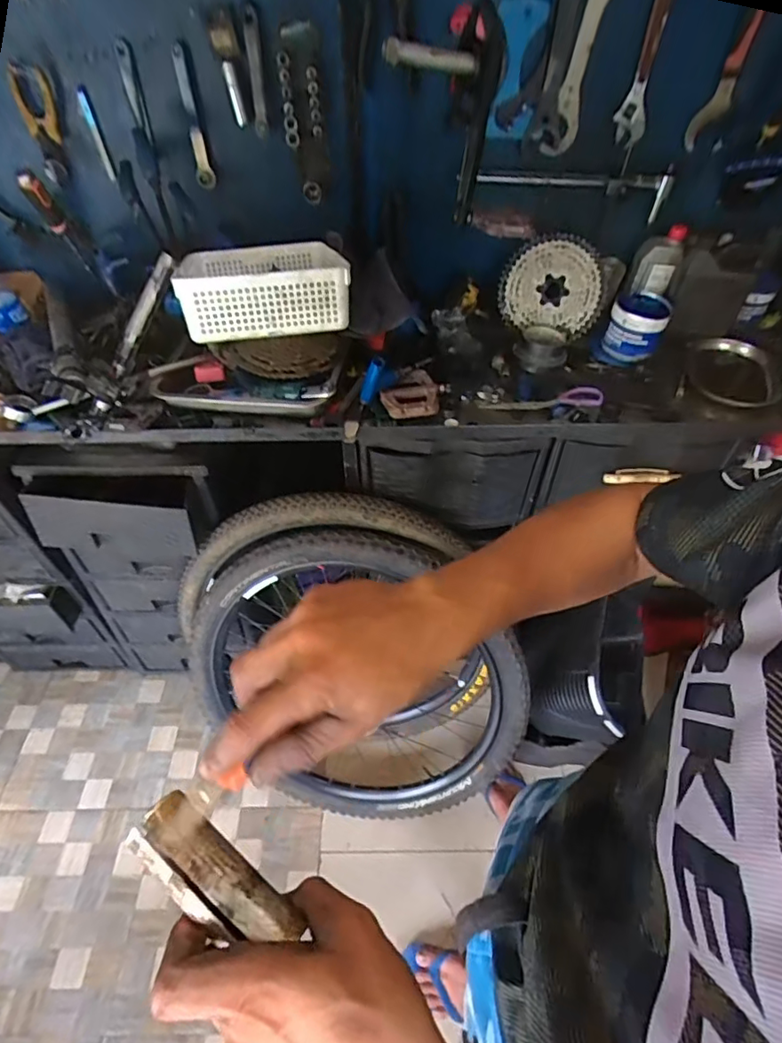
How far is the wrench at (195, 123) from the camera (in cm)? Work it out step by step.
Edges: (178, 40), (208, 190)
Actual size across the line of sight ≈ 26.1 cm
Size in the image = √((208 − 178)² + (190 − 40)²) = 153 px
Focal length ≈ 530 px
Depth = focal length × actual size ÷ size in the image = 530 × 26.1 ÷ 153 = 90.4 cm
